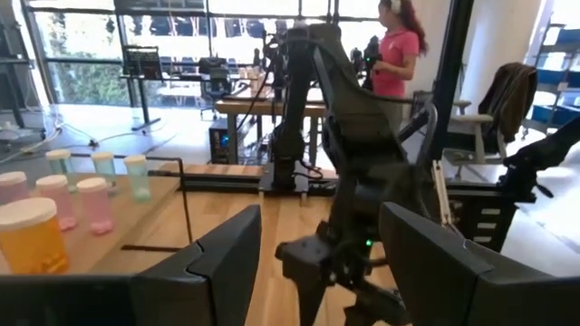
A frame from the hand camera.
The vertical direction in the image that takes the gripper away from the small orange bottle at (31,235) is up.
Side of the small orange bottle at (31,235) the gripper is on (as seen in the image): right
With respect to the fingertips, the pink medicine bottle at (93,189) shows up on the left side of the frame.
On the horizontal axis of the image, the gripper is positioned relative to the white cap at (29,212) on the right.
